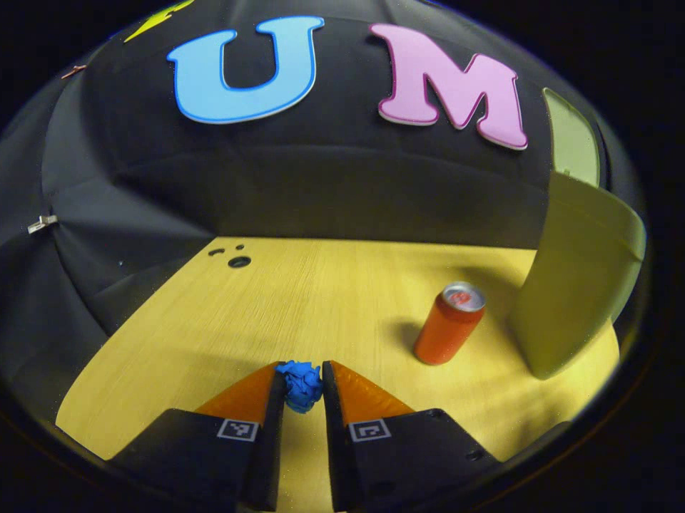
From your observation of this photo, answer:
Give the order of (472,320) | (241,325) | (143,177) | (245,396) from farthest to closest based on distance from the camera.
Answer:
(143,177)
(241,325)
(472,320)
(245,396)

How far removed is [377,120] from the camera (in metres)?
0.36

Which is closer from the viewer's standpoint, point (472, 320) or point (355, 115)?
point (472, 320)

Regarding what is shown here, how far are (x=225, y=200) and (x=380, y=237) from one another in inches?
15.20

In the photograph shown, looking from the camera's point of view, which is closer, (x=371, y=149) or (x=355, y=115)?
(x=355, y=115)

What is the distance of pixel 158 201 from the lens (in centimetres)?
43.4

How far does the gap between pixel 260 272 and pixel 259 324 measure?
0.17 meters

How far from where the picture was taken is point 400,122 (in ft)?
1.17

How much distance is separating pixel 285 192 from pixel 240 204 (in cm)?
11.7

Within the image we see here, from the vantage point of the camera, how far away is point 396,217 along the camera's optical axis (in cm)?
51.1

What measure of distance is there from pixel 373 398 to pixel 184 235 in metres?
0.65

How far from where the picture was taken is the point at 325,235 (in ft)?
1.82

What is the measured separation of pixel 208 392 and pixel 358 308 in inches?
10.50

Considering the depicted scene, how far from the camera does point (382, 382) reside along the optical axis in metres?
0.24

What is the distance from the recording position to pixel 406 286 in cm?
42.7

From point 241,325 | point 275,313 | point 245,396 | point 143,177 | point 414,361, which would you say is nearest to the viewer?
point 245,396

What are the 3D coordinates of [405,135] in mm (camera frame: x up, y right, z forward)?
(265, 134, 376)

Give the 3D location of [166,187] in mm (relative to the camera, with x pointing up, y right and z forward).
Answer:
(201, -419, 413)

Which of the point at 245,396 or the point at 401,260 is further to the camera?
the point at 401,260

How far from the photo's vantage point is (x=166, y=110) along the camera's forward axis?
11.05 inches

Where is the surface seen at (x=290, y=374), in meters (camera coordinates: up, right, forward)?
(-0.081, -0.028, 0.117)

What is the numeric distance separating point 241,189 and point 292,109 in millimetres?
229

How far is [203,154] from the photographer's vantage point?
0.38 m
